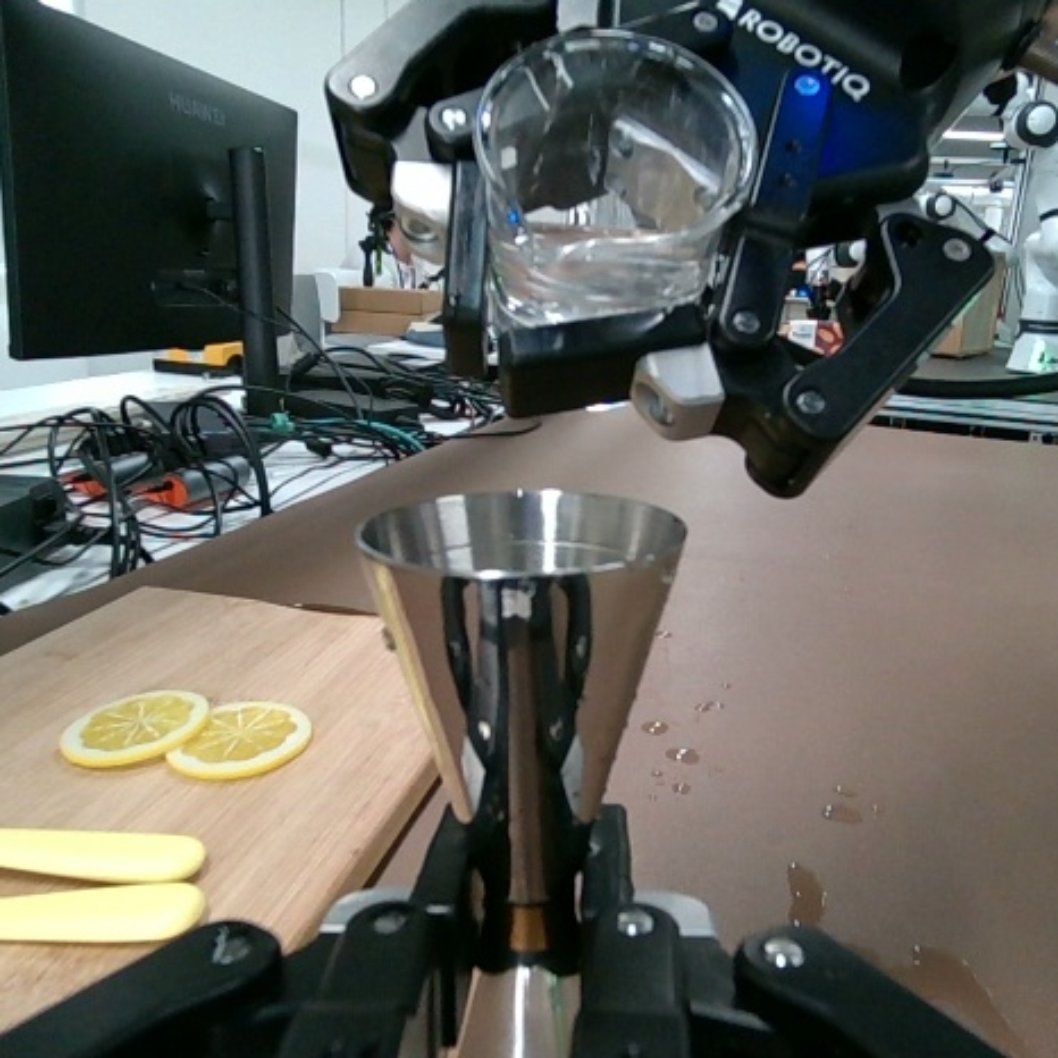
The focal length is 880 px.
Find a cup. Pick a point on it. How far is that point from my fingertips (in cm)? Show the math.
Where the fingertips would meet: at (534, 855), depth ≈ 16.4 cm
Cup: at (614, 139), depth ≈ 18.2 cm
Forward = object depth - fingertip depth = 18.2 - 16.4 = 1.8 cm
Right of the fingertips ≈ 1.5 cm
Down from the fingertips ≈ -14.2 cm
Distance = √(forward² + right² + down²) = √(1.8² + 1.5² + (-14.2)²) = 14.4 cm
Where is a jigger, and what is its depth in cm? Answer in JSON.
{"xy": [518, 598], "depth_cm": 10.4}
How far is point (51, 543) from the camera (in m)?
0.590
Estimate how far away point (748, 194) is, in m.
0.183
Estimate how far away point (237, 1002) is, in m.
0.105
